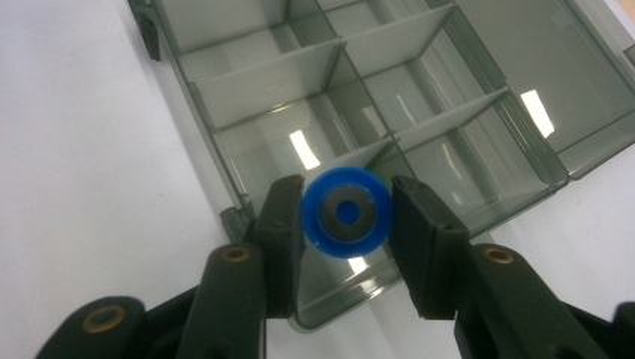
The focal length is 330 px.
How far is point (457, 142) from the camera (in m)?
0.184
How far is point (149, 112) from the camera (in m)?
0.162
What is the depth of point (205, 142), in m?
0.162
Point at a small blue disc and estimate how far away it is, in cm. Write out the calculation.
Location: (342, 180)
Opposite edges: (347, 168), (347, 258)
Apparent size = 258 - 168 = 90 px
True size ≈ 2.5 cm
Distance = focal length · true size / apparent size = 330 · 2.5 / 90 = 9.2 cm
